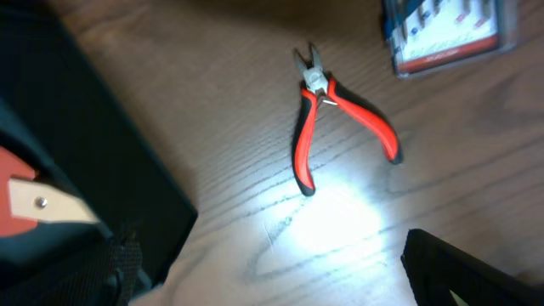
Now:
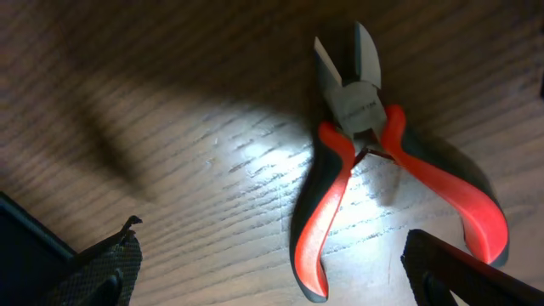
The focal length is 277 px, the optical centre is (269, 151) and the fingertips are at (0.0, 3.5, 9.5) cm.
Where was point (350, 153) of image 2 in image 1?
[313, 98]
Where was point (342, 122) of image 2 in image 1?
[309, 85]
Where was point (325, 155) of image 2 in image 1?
[303, 103]
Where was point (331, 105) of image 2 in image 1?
[304, 78]
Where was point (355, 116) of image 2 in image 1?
[314, 81]
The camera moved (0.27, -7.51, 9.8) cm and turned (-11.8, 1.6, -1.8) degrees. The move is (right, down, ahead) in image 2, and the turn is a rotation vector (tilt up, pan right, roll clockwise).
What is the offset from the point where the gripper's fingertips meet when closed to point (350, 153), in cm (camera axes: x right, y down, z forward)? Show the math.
Same point in image 1: (313, 98)
Lens distortion: small
Corrected for the turn = (313, 98) rotated by (11.8, -1.6, 1.8) degrees = (310, 37)
Parallax in y = 37 - 153 = -116 px
Pixels from centre = 37 - 151 = -114 px
Depth = (focal length * move down - pixels from centre * move ahead) / parallax = (277 * (-7.51) - (-114) * 9.8) / (-116) = (-2080.27 - (-1117.2)) / (-116) = -963.07 / (-116) = 8.3 cm
Right of the camera = (x - centre x) * depth / focal length = (350 - 269) * 8.3 / 277 = 2.4 cm
Down from the camera = (y - centre y) * depth / focal length = (153 - 151) * 8.3 / 277 = 0.1 cm
Offset = (right, down, depth) - fingertips = (2.4, 0.1, 8.3) - (0.0, 3.5, 9.5) = (2.4, -3.4, -1.2) cm
Between the fingers? no
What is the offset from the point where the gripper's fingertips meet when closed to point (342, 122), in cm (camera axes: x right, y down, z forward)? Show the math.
Same point in image 1: (309, 85)
Lens distortion: small
Corrected for the turn = (309, 85) rotated by (11.8, -1.6, 1.8) degrees = (307, 22)
Parallax in y = 22 - 122 = -100 px
Pixels from centre = 22 - 151 = -129 px
Depth = (focal length * move down - pixels from centre * move ahead) / parallax = (277 * (-7.51) - (-129) * 9.8) / (-100) = (-2080.27 - (-1264.2)) / (-100) = -816.07 / (-100) = 8.2 cm
Right of the camera = (x - centre x) * depth / focal length = (342 - 269) * 8.2 / 277 = 2.2 cm
Down from the camera = (y - centre y) * depth / focal length = (122 - 151) * 8.2 / 277 = -0.9 cm
Offset = (right, down, depth) - fingertips = (2.2, -0.9, 8.2) - (0.0, 3.5, 9.5) = (2.2, -4.4, -1.3) cm
Between the fingers? no
